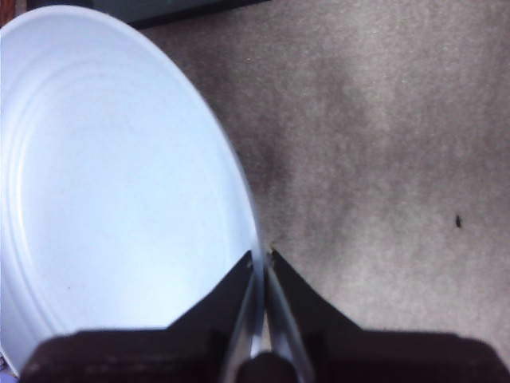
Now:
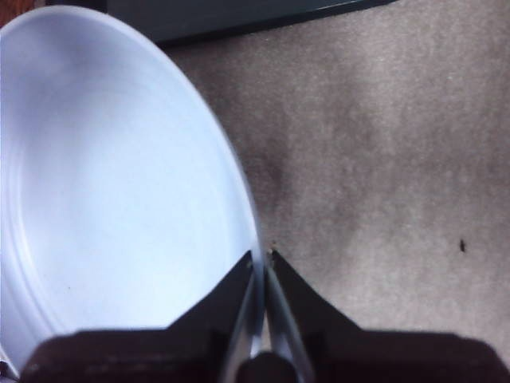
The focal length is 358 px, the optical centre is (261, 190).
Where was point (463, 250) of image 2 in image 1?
[459, 225]
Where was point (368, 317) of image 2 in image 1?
[363, 296]
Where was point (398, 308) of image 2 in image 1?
[393, 286]
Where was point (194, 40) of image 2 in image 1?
[181, 16]
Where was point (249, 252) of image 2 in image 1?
on the gripper
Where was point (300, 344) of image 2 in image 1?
on the gripper
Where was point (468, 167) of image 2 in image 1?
[464, 141]
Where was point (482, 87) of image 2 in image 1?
[478, 57]
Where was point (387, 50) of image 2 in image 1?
[380, 21]
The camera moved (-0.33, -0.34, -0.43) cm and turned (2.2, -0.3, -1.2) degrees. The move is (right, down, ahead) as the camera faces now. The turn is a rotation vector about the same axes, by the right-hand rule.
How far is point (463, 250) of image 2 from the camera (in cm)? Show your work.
In image 1: (459, 225)
Lens distortion: small
Corrected for the turn = (459, 225) rotated by (-2.2, 0.3, 1.2) degrees = (461, 243)
Shift in y = 243 - 250 = -7 px, too small to triangulate
Estimated depth ~ 16.7 cm
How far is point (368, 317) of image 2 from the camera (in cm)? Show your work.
In image 1: (363, 296)
Lens distortion: small
Corrected for the turn = (363, 296) rotated by (-2.2, 0.3, 1.2) degrees = (364, 313)
Shift in x = 364 - 368 = -4 px, too small to triangulate
Estimated depth ~ 18.3 cm
